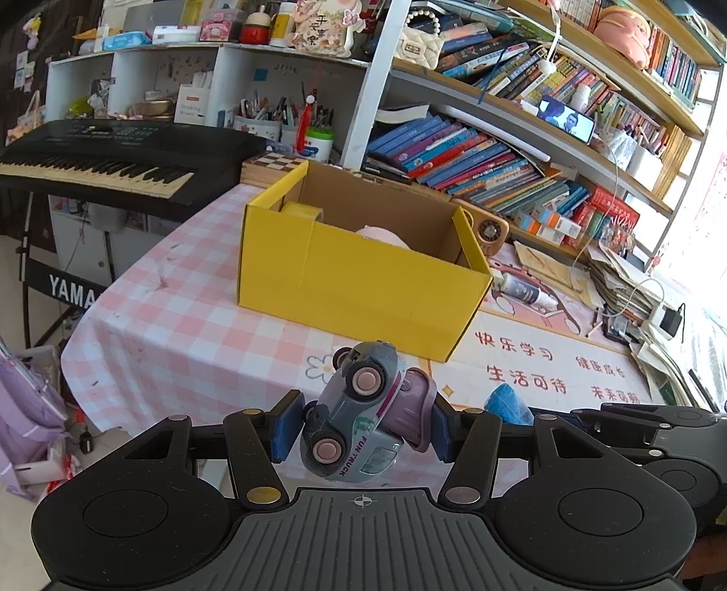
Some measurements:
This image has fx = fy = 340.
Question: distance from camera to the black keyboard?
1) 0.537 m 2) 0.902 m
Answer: 1

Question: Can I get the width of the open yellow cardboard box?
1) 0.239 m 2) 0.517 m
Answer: 1

